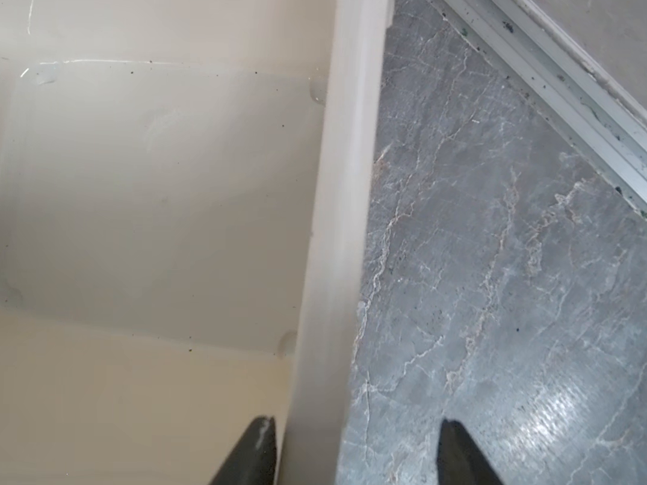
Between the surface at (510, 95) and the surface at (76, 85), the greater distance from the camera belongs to the surface at (76, 85).
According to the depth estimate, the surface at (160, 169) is 283mm from the camera.
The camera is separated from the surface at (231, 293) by 263mm.
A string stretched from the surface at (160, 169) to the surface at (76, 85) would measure 82mm.
